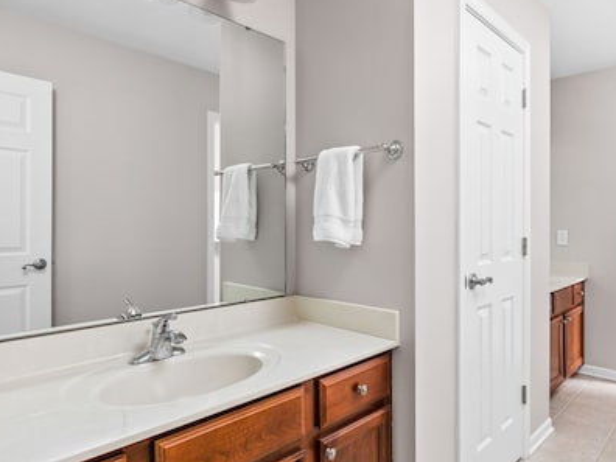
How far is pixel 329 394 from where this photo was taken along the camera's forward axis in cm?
131

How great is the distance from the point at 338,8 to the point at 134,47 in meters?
0.78

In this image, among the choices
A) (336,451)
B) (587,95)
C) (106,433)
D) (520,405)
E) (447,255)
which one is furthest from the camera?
(587,95)

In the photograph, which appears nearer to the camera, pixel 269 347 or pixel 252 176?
pixel 269 347

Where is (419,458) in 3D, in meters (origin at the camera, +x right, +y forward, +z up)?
(0.39, 1.50, -0.79)

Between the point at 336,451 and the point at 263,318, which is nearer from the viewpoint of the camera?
the point at 336,451

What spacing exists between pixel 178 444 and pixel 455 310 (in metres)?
1.10

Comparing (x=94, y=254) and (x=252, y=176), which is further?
(x=252, y=176)

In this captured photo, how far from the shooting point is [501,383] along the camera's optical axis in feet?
6.50

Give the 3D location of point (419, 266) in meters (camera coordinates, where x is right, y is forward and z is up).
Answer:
(0.39, 1.50, -0.12)

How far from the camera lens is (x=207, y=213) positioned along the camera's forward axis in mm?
1767

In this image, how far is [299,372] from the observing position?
1.25 m

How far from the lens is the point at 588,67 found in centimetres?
324

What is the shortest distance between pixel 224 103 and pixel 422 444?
57.8 inches

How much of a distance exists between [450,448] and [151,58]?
181 centimetres

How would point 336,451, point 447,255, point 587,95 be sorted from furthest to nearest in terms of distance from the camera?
point 587,95 > point 447,255 > point 336,451

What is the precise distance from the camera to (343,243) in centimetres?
161

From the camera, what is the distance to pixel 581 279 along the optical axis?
3189 mm

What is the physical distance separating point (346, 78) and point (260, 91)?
1.24ft

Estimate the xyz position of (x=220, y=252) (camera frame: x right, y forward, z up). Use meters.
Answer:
(-0.34, 1.78, -0.08)

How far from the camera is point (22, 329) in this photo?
4.36 ft

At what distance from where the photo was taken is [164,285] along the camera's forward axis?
1.62m

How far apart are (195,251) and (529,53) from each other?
1962 millimetres
